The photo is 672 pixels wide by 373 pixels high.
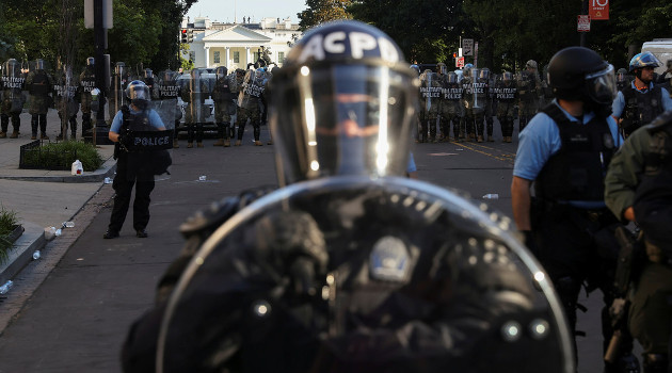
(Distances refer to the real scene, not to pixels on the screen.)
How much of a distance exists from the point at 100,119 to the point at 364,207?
23444 mm

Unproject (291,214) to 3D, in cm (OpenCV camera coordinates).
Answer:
(-9, 6, 221)

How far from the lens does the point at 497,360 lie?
215cm

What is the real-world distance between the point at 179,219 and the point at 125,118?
5.40ft

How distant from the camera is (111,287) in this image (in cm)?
928

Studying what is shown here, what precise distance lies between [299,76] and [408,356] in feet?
2.73

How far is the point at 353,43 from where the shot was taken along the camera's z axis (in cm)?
279

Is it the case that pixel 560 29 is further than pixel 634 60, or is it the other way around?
pixel 560 29

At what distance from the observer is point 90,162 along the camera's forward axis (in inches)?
757

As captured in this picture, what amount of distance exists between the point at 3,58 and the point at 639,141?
127ft

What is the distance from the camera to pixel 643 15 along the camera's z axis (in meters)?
35.2

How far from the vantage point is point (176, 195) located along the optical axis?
16219mm

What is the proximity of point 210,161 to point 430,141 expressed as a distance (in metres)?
7.61

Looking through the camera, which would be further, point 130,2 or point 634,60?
point 130,2

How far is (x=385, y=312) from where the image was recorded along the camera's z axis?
2158 millimetres

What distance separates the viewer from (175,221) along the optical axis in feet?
44.2

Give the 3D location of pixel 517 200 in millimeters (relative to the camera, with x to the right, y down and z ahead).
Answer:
(946, 75, 5562)

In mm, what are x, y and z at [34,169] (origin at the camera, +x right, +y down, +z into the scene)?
(-5353, -294, 19000)

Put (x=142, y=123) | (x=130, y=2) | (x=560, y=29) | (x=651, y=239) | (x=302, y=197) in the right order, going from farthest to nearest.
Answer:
(x=130, y=2) > (x=560, y=29) > (x=142, y=123) > (x=651, y=239) > (x=302, y=197)

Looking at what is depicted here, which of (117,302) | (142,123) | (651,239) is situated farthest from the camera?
(142,123)

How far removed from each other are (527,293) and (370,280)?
33 centimetres

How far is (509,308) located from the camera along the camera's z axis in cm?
215

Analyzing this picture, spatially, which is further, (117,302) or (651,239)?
(117,302)
